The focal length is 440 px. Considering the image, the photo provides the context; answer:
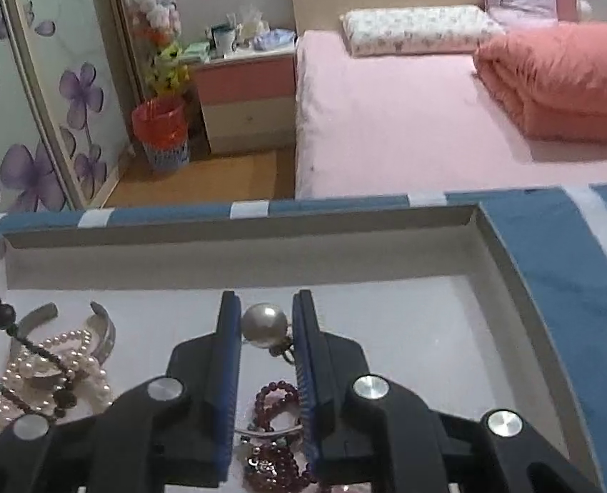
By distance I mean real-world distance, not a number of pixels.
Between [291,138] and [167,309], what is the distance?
1.76 metres

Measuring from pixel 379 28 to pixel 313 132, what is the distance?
2.460 feet

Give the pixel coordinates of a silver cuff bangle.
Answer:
(101, 329)

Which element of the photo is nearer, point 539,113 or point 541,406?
point 541,406

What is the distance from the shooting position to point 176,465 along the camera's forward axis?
0.07m

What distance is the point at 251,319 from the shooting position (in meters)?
0.12

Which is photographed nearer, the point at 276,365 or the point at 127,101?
the point at 276,365

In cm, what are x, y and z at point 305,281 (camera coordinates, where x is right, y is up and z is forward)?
(0.2, -2.0, 25.5)

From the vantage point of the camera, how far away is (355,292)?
0.805 feet

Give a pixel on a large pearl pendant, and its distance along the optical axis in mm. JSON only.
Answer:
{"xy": [266, 324], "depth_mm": 118}

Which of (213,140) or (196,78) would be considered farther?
(213,140)

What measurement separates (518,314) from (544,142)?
0.97m

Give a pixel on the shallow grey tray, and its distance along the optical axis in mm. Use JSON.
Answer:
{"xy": [505, 261], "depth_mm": 212}

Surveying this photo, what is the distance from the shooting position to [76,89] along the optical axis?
1.52 meters

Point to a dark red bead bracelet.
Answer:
(283, 476)

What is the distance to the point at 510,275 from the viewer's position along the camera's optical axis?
205 mm

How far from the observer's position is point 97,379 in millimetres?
194

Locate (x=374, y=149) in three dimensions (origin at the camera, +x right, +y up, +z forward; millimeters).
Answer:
(169, 224, 1005)

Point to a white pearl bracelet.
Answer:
(69,361)

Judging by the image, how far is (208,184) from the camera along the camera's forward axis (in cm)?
179.6

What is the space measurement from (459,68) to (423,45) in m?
0.20

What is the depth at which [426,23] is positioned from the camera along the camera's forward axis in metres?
1.56
